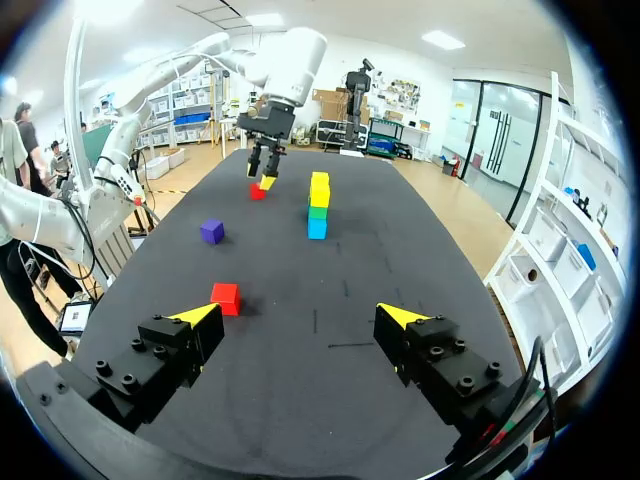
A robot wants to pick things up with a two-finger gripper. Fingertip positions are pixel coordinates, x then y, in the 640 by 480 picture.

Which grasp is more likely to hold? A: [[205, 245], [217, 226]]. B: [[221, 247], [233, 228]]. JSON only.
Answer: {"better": "A", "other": "slips"}

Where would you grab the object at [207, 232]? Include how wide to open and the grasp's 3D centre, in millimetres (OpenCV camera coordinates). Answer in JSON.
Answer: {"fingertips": [[200, 235], [227, 236]], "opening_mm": 53, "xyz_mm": [-167, 5, 356]}

